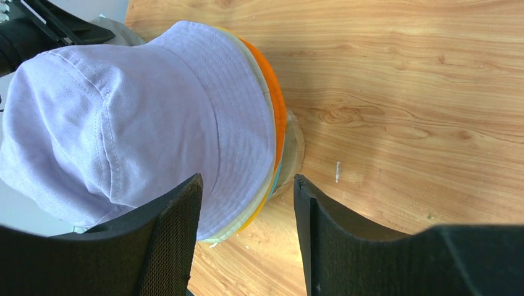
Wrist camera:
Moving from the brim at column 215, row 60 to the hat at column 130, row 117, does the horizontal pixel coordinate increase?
No.
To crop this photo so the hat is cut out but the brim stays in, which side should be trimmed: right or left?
Left.
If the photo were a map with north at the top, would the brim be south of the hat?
No.
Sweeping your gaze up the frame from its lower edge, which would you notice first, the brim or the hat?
The hat.
